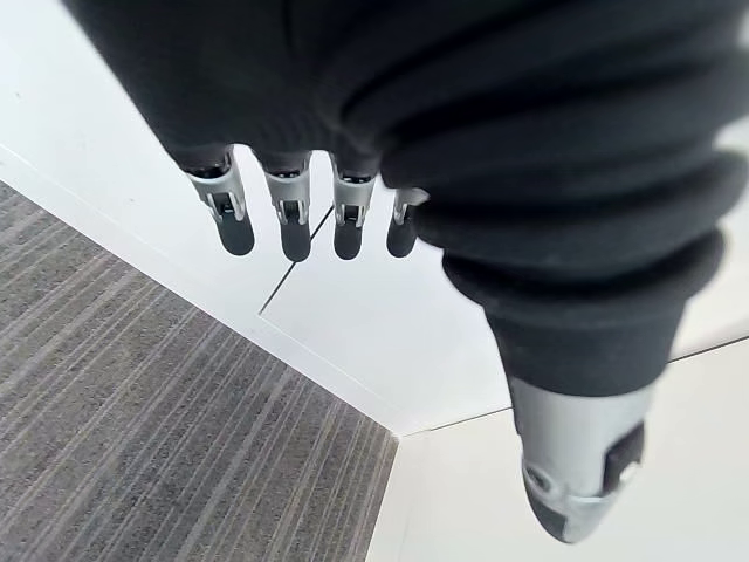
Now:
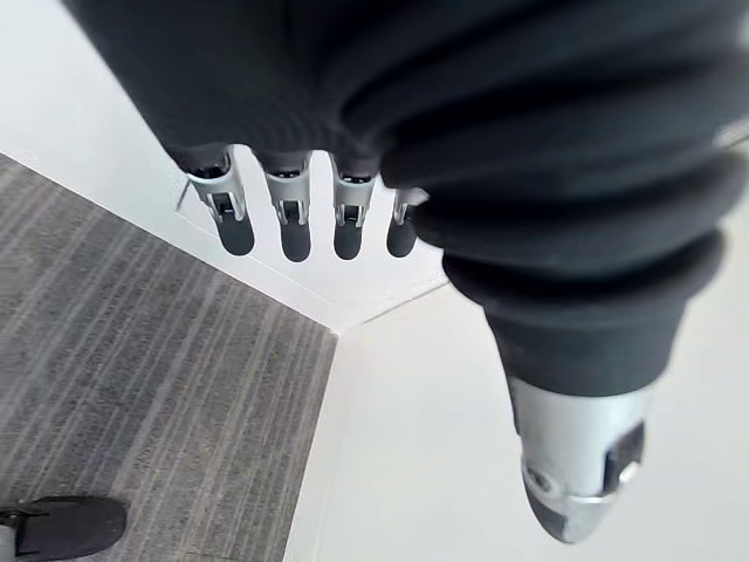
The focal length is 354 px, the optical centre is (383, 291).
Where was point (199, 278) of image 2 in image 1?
[269, 373]
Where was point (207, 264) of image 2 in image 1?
[279, 359]
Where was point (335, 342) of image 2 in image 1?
[395, 447]
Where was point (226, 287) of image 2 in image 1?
[293, 382]
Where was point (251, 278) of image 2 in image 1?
[315, 374]
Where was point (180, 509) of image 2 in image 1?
out of view
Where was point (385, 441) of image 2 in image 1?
out of view
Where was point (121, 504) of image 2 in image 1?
out of view
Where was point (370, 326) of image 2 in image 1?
[433, 435]
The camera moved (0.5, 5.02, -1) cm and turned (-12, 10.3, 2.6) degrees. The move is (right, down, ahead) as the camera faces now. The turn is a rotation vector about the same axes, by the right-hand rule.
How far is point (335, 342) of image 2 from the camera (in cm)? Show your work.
Match in image 1: (395, 447)
Lens distortion: small
Without the rotation = (395, 447) rotated by (12, -10.3, -2.6) degrees = (337, 366)
Parallax in y = 366 - 342 = 24 px
Pixels from centre = 366 - 291 = 75 px
Depth = (focal length × move down - pixels from centre × move ahead) / parallax = (354 × 5.02 - 75 × (-1)) / 24 = (1777.08 - (-75)) / 24 = 1852.08 / 24 = 77.2 cm
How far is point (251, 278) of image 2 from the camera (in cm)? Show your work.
Match in image 1: (315, 374)
Lens distortion: small
Without the rotation = (315, 374) rotated by (12, -10.3, -2.6) degrees = (251, 305)
Parallax in y = 305 - 278 = 27 px
Pixels from centre = 305 - 291 = 14 px
Depth = (focal length × move down - pixels from centre × move ahead) / parallax = (354 × 5.02 - 14 × (-1)) / 27 = (1777.08 - (-14)) / 27 = 1791.08 / 27 = 66.3 cm
